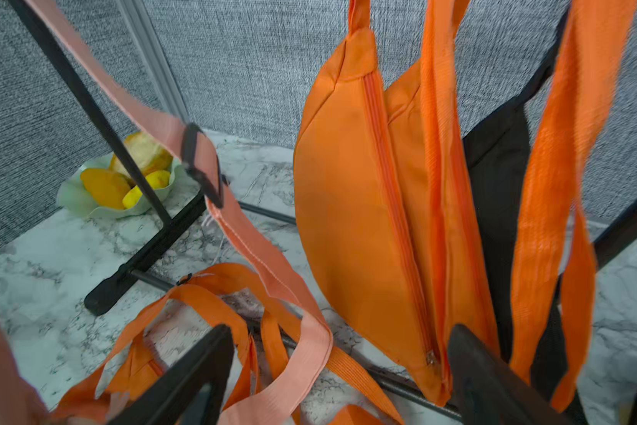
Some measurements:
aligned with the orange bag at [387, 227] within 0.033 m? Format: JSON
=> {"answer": false}
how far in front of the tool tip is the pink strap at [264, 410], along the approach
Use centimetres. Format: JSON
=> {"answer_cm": 8.8}
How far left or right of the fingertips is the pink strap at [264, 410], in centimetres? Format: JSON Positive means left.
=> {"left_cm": 8.4}
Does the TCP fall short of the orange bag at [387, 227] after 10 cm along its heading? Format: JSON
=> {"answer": true}
